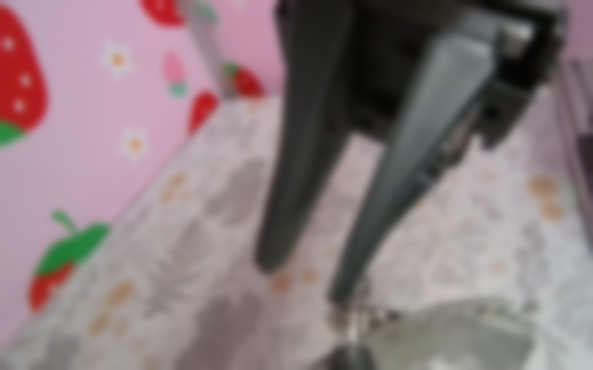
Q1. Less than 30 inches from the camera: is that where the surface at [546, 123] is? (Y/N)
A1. Y

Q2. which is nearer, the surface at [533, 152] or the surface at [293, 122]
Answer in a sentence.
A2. The surface at [293, 122] is closer to the camera.

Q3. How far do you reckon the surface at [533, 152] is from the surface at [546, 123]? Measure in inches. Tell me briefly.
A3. Straight line: 2.7 inches.

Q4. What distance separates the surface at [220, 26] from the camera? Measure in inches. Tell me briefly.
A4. Maybe 32.1 inches.

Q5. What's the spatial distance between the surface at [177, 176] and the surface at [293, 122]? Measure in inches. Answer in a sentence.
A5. They're about 25.1 inches apart.

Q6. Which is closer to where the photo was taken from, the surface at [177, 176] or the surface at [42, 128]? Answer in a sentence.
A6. The surface at [42, 128] is closer to the camera.

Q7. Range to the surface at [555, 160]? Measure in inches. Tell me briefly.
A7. Looks like 16.9 inches.

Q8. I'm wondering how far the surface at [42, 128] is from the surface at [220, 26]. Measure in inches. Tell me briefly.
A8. About 15.8 inches apart.

